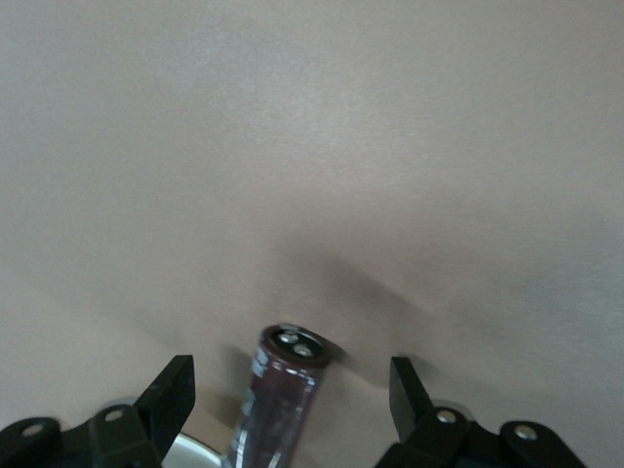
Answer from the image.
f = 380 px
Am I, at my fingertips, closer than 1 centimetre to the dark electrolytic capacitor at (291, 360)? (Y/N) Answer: N
